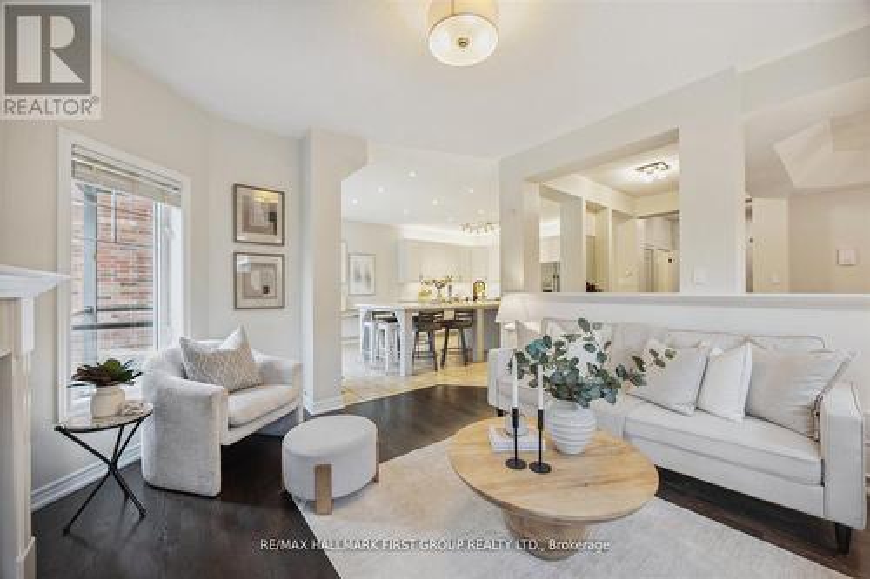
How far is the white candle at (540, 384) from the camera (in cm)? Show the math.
Endpoints: (540, 365), (540, 410)
Actual size ≈ 18.5 cm
Size in the image = 410 - 365 = 45 px
Focal length ≈ 360 px
Depth = focal length · actual size / size in the image = 360 · 18.5 / 45 = 148.0 cm
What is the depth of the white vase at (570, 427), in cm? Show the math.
Endpoints: (570, 401), (570, 455)
Actual size ≈ 23.8 cm
Size in the image = 455 - 401 = 54 px
Depth = focal length · actual size / size in the image = 360 · 23.8 / 54 = 158.7 cm
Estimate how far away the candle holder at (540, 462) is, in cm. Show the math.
Endpoints: (540, 408), (540, 474)
Actual size ≈ 27.3 cm
Size in the image = 474 - 408 = 66 px
Depth = focal length · actual size / size in the image = 360 · 27.3 / 66 = 148.9 cm
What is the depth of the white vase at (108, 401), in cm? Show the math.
Endpoints: (90, 401), (125, 401)
Actual size ≈ 18.4 cm
Size in the image = 125 - 90 = 35 px
Depth = focal length · actual size / size in the image = 360 · 18.4 / 35 = 189.3 cm
